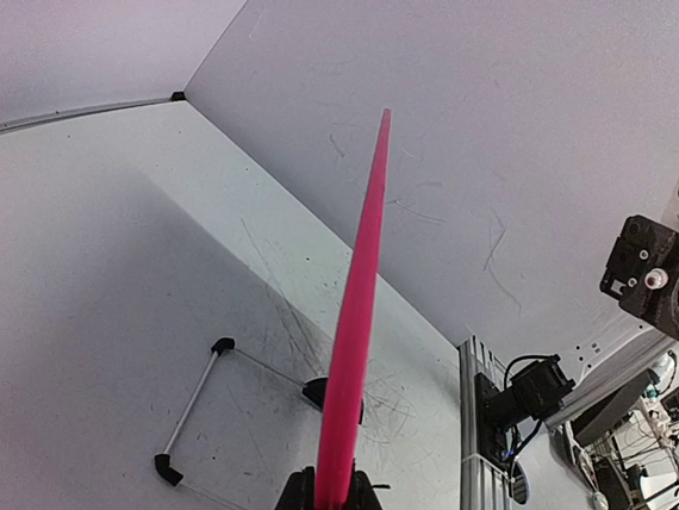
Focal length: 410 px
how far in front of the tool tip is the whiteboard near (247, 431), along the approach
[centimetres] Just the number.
17.8

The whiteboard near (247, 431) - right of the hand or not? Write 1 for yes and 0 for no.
0

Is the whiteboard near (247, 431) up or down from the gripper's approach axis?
down

